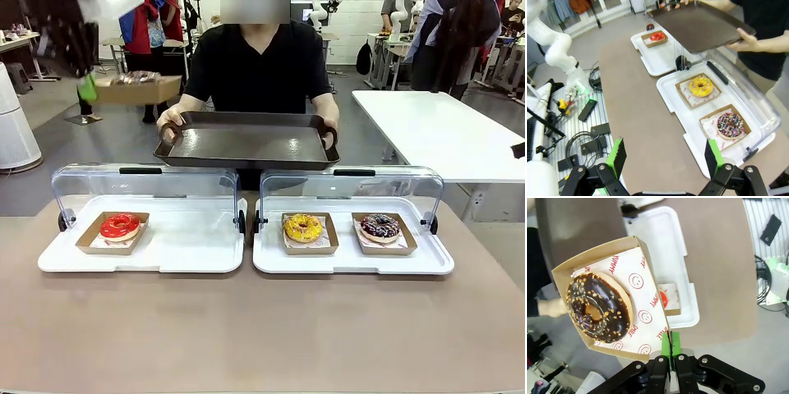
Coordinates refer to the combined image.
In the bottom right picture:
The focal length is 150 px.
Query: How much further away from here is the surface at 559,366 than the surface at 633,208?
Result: 173.6 cm.
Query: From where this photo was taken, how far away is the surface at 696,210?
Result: 43.3 cm.
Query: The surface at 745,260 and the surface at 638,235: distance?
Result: 39.7 cm.
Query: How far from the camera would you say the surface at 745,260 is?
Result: 46.6 cm.
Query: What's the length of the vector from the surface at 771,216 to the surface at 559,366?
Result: 332.7 cm.
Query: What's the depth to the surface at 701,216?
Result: 43.9 cm.
